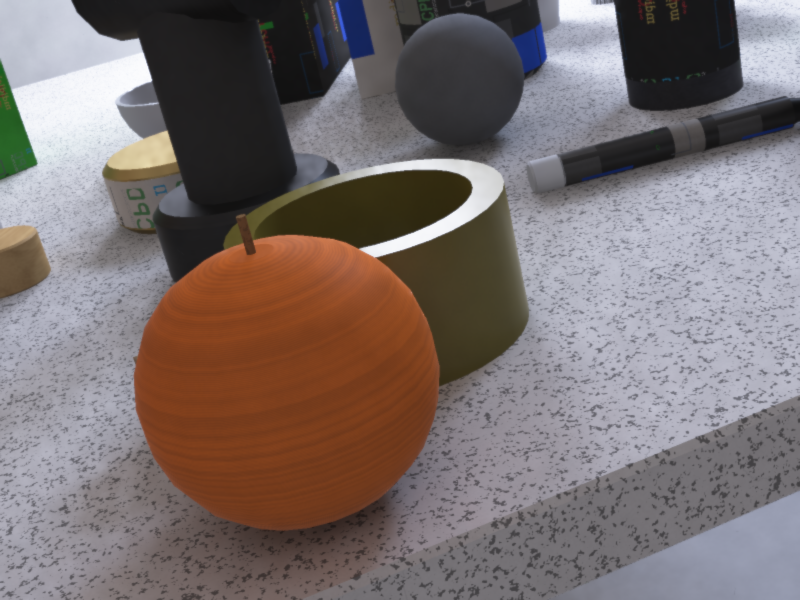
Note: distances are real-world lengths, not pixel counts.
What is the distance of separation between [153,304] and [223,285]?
0.22 m

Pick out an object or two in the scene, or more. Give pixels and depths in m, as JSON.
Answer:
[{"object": "marker", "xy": [663, 144], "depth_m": 0.509}]

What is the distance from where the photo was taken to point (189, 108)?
1.544 ft

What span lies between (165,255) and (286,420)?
24.6 centimetres

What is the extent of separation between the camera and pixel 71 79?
3.646 ft

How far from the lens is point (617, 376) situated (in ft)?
1.15

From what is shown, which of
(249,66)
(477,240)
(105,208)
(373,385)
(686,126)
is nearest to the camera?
(373,385)

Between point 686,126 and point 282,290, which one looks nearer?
point 282,290

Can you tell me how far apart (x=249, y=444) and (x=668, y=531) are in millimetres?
119

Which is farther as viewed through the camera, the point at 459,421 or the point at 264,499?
the point at 459,421

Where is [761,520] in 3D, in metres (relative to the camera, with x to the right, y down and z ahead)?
(0.443, 0.270, 1.426)

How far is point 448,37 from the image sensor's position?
0.57 meters

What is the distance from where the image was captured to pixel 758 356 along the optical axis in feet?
1.12

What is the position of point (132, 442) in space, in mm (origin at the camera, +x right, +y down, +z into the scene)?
(-88, 47, 381)

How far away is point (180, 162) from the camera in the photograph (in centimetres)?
49.1

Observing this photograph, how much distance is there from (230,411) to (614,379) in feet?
0.42

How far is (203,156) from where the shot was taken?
0.48 m

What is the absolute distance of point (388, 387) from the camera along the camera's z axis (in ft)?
0.92
